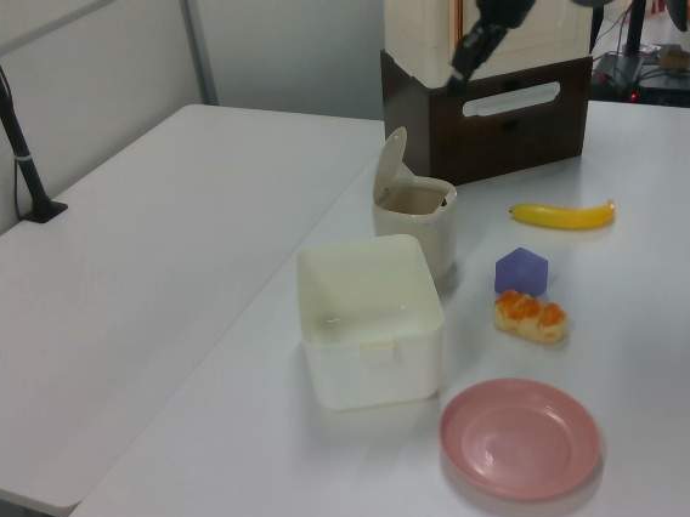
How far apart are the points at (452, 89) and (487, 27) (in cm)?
11.5
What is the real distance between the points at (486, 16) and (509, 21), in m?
0.032
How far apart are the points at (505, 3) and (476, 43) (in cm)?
7.2
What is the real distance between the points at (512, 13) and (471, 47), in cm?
6.8
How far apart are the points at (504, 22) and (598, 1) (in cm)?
17.0
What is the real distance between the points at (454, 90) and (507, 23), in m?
0.134
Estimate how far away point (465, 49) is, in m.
1.019
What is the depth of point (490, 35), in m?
1.040
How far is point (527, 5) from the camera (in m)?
0.995
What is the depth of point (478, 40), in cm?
103.9
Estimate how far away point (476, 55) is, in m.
1.061
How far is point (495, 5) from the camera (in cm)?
99.4
